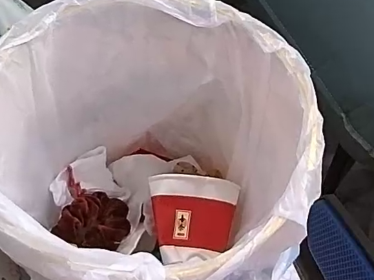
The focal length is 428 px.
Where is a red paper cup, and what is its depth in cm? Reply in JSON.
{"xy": [193, 218], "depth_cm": 38.2}
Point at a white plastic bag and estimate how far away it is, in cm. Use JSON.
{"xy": [134, 63], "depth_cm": 41.4}
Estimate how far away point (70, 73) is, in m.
0.39
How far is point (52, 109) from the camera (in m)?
0.39
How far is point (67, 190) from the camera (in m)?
0.43
